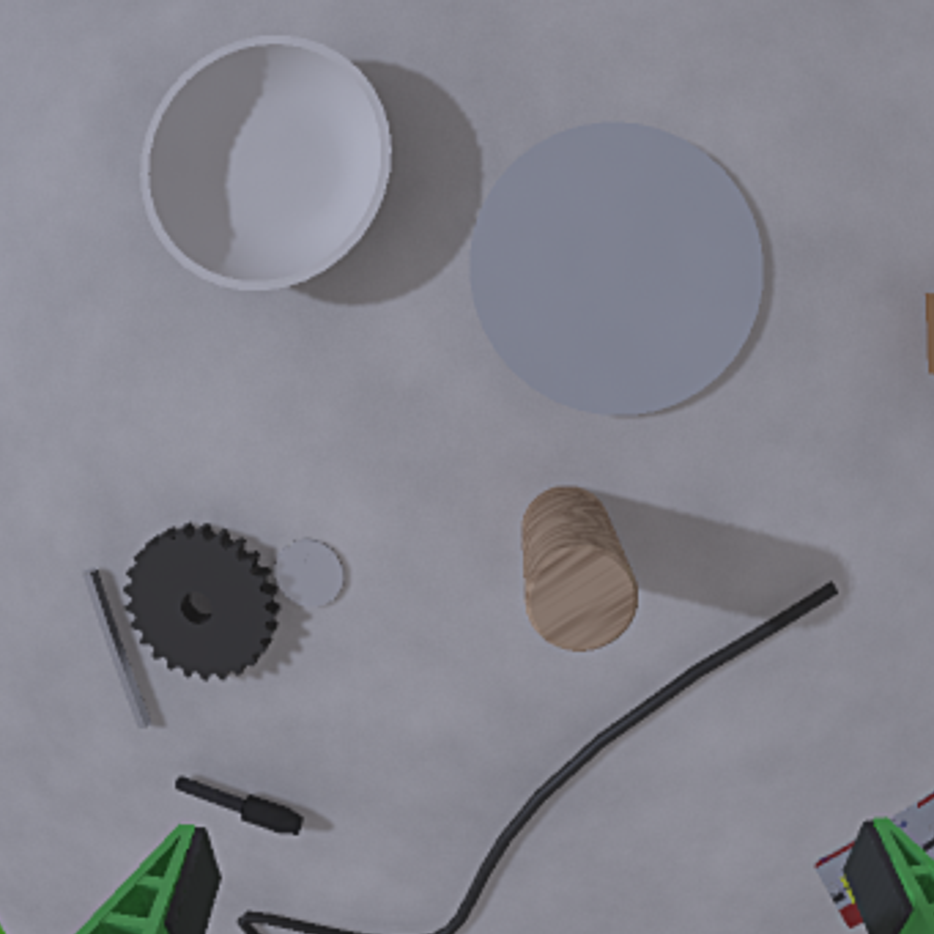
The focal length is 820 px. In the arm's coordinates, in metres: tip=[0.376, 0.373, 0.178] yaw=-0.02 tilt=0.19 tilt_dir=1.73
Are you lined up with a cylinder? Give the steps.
Cylinder: at (576, 571)
Going straight down, the gripper lands at: (528, 603)
Gap right in the image ≈ 0.013 m
Gap up in the image ≈ 0.009 m
Image right, in the arm's axes = (cos(yaw), sin(yaw)) = (cos(-0.02), sin(-0.02)) = (1.000, -0.020)
Image up, in the arm's axes = (-sin(yaw), cos(yaw)) = (0.020, 1.000)
Move = gap right · image right + gap up · image up = 0.013 · (1.000, -0.020) + 0.009 · (0.020, 1.000) = (0.013, 0.009) m
Target = tip + move = (0.376, 0.373) + (0.013, 0.009) = (0.389, 0.382) m
Distance to move = √(0.013² + 0.009²) = 0.016 m
Lined up (within 0.02 m)? 0.016 < 0.02, so yes
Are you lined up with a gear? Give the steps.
Gear: at (225, 590)
Going straight down, the gripper lands at: (528, 603)
Gap right in the image ≈ -0.104 m
Gap up in the image ≈ -0.023 m
Image right, in the arm's axes = (cos(yaw), sin(yaw)) = (cos(-0.02), sin(-0.02)) = (1.000, -0.020)
Image up, in the arm's axes = (-sin(yaw), cos(yaw)) = (0.020, 1.000)
Move = gap right · image right + gap up · image up = -0.104 · (1.000, -0.020) + (-0.023) · (0.020, 1.000) = (-0.104, -0.021) m
Target = tip + move = (0.376, 0.373) + (-0.104, -0.021) = (0.272, 0.352) m
Distance to move = √((-0.104)² + (-0.021)²) = 0.106 m
Lined up (within 0.02 m)? 0.106 ≥ 0.02, so no
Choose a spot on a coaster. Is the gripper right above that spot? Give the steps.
Coaster: at (617, 269)
Going straight down, the gripper lands at: (528, 603)
Gap right in the image ≈ 0.028 m
Gap up in the image ≈ 0.088 m
Image right, in the arm's axes = (cos(yaw), sin(yaw)) = (cos(-0.02), sin(-0.02)) = (1.000, -0.020)
Image up, in the arm's axes = (-sin(yaw), cos(yaw)) = (0.020, 1.000)
Move = gap right · image right + gap up · image up = 0.028 · (1.000, -0.020) + 0.088 · (0.020, 1.000) = (0.030, 0.087) m
Target = tip + move = (0.376, 0.373) + (0.030, 0.087) = (0.406, 0.460) m
Distance to move = √(0.030² + 0.087²) = 0.092 m
Lined up (within 0.02 m)? 0.092 ≥ 0.02, so no
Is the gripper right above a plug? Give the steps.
Plug: at (247, 806)
Going straight down, the gripper lands at: (528, 603)
Gap right in the image ≈ -0.105 m
Gap up in the image ≈ -0.115 m
Image right, in the arm's axes = (cos(yaw), sin(yaw)) = (cos(-0.02), sin(-0.02)) = (1.000, -0.020)
Image up, in the arm's axes = (-sin(yaw), cos(yaw)) = (0.020, 1.000)
Move = gap right · image right + gap up · image up = -0.105 · (1.000, -0.020) + (-0.115) · (0.020, 1.000) = (-0.107, -0.113) m
Target = tip + move = (0.376, 0.373) + (-0.107, -0.113) = (0.269, 0.260) m
Distance to move = √((-0.107)² + (-0.113)²) = 0.156 m
Lined up (within 0.02 m)? 0.156 ≥ 0.02, so no
